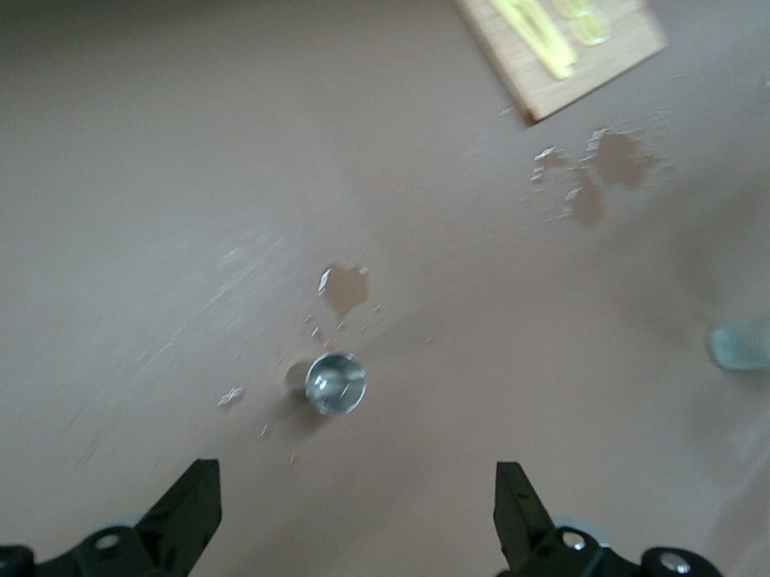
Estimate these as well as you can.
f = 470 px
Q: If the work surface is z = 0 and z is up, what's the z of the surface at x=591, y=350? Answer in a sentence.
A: Its height is 0.0 in.
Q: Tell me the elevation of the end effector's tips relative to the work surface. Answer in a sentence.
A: I'd estimate 12.2 in.
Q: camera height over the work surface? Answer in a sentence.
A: It's 18.6 in up.
